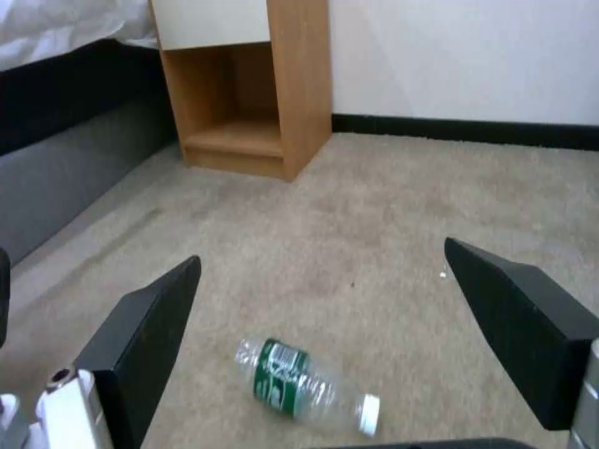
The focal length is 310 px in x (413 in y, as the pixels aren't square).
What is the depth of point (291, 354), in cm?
37.4
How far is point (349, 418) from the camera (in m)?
0.370
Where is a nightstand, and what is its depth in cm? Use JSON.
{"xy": [246, 63], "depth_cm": 111.9}
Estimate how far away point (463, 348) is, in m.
0.424
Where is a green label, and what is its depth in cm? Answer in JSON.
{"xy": [281, 362], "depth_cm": 36.5}
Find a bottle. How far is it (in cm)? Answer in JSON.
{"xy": [290, 381], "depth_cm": 35.6}
